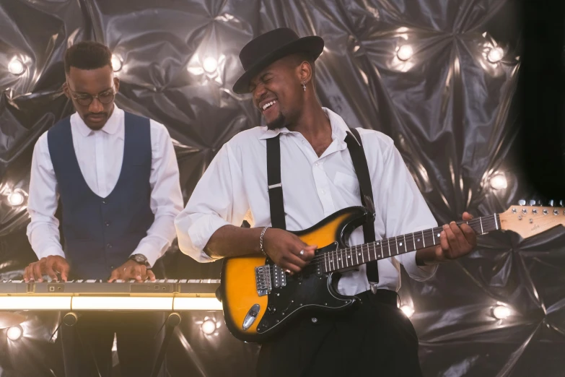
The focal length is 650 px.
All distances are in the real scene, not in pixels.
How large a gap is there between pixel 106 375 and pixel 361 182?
1489mm

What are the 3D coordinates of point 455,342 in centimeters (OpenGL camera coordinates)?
(91, -81, -341)

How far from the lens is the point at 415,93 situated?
3555 millimetres

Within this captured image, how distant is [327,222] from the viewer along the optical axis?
2418 millimetres

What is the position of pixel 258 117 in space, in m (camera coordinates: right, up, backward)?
(-0.13, 0.38, -3.46)

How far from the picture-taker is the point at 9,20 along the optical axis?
336 centimetres

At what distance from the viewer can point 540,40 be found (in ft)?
11.6

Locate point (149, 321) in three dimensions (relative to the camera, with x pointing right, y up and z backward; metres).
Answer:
(-0.62, -0.61, -2.99)

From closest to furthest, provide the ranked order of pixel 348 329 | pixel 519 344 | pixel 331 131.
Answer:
pixel 348 329
pixel 331 131
pixel 519 344

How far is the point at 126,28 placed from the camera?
134 inches

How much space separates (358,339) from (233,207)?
798mm

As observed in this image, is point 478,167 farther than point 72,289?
Yes

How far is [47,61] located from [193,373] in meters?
1.76

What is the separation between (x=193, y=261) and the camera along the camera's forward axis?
3312 millimetres

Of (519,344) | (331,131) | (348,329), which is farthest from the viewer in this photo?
(519,344)

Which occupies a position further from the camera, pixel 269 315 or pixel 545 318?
pixel 545 318

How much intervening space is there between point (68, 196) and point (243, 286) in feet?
3.53

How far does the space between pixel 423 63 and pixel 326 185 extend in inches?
52.5

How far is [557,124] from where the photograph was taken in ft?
11.5

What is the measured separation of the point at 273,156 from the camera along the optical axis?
2641mm

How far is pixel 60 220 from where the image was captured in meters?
3.11

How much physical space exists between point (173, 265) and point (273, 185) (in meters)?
0.97

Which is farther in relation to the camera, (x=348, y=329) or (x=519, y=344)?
(x=519, y=344)
